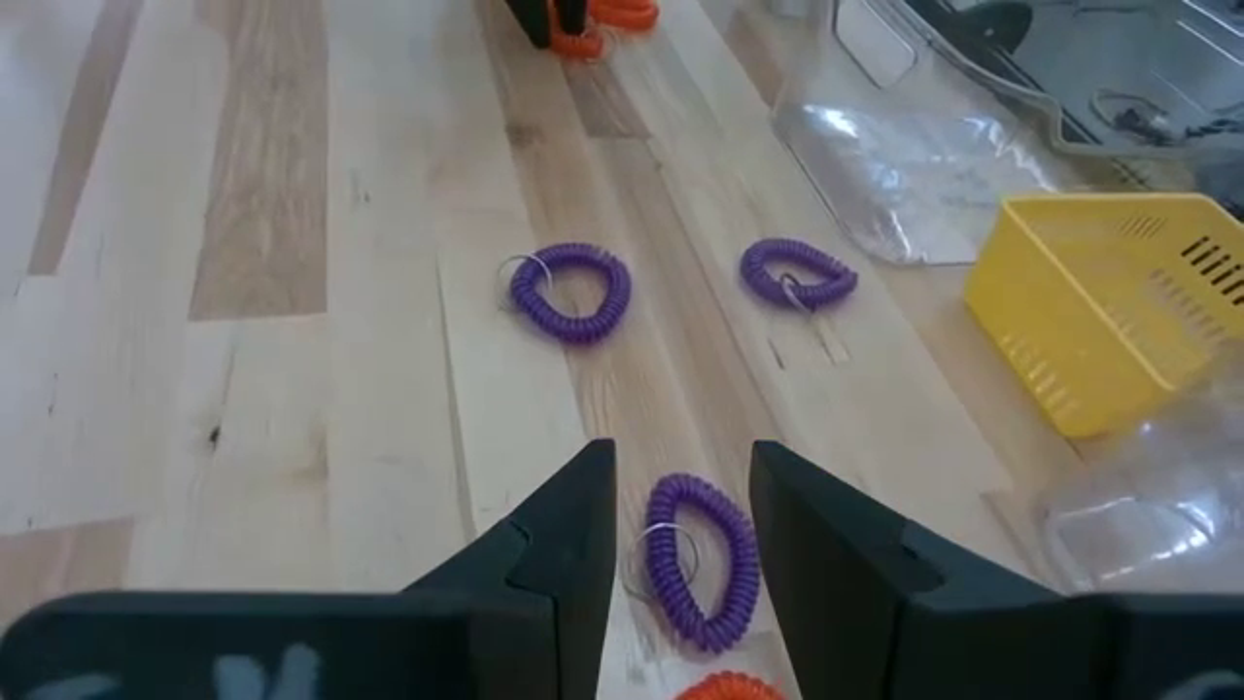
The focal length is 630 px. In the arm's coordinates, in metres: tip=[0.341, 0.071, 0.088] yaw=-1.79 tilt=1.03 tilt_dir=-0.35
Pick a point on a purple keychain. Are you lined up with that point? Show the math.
Purple keychain: at (700, 560)
Where the gripper would land, going straight down: (584, 618)
Offset right in the image ≈ 0.037 m
Offset up in the image ≈ 0.021 m
Image right, in the arm's axes = (cos(yaw), sin(yaw)) = (cos(-1.79), sin(-1.79)) = (-0.217, -0.976)
Image up, in the arm's axes = (-sin(yaw), cos(yaw)) = (0.976, -0.217)
Move = offset right × image right + offset up × image up = 0.037 × (-0.217, -0.976) + 0.021 × (0.976, -0.217) = (0.012, -0.041) m
Target = tip + move = (0.341, 0.071) + (0.012, -0.041) = (0.353, 0.030) m
Distance to move = √(0.012² + (-0.041)²) = 0.043 m
Lined up (within 0.02 m)? 0.043 ≥ 0.02, so no
